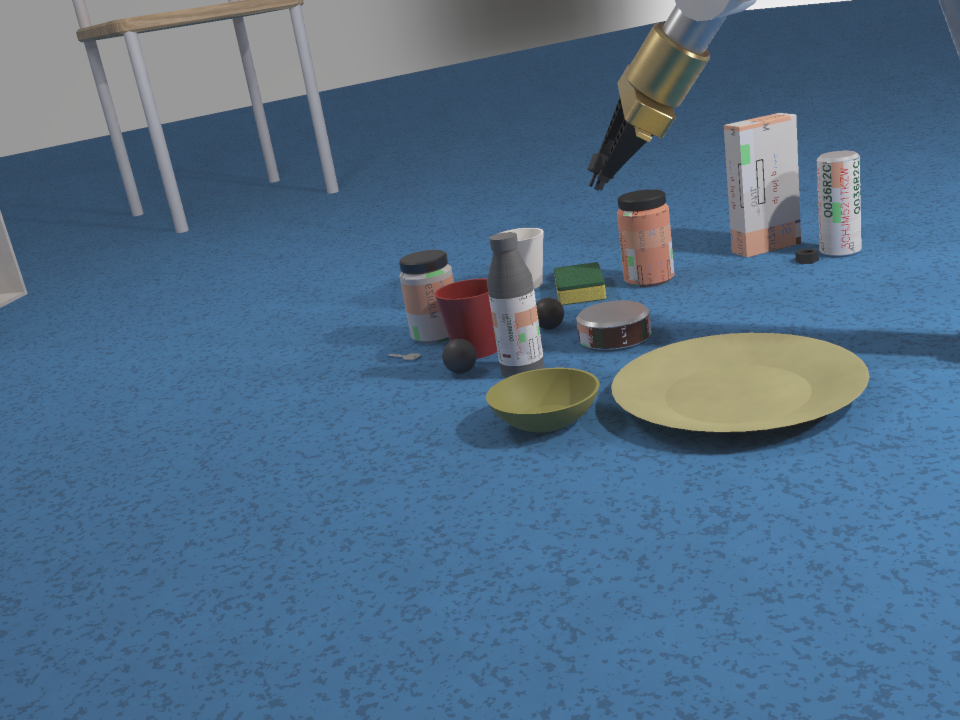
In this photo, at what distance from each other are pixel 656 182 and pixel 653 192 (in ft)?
2.137

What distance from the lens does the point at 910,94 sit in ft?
8.051

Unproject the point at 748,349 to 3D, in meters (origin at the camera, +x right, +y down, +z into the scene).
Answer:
(0.283, -0.011, 1.042)

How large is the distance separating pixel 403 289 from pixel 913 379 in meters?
0.599

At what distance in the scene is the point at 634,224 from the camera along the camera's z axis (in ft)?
4.264

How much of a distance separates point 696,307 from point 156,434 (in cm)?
65.9

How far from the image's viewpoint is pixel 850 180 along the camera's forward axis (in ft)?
4.212

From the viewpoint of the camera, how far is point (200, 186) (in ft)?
9.326

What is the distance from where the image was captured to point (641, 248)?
1.309m

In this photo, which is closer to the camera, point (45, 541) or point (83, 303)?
point (45, 541)

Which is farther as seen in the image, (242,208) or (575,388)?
(242,208)

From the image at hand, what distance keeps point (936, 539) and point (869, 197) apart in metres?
1.023

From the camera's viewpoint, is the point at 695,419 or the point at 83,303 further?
the point at 83,303

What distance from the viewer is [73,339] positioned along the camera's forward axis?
1.527m

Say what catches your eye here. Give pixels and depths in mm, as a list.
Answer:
- jar [422, 291]: 1221 mm
- can [613, 326]: 1116 mm

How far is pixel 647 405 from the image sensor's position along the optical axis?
0.952m

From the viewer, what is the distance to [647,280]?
4.341 feet

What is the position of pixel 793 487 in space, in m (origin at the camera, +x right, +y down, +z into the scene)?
(0.251, 0.102, 0.791)
